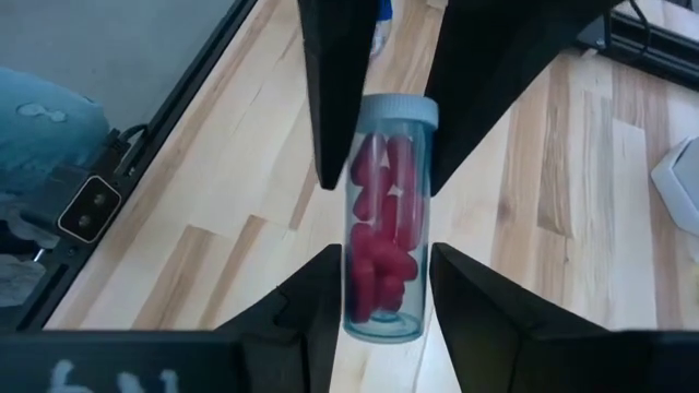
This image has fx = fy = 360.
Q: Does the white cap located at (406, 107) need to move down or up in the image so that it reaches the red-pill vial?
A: Down
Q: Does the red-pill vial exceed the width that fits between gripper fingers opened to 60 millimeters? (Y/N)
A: N
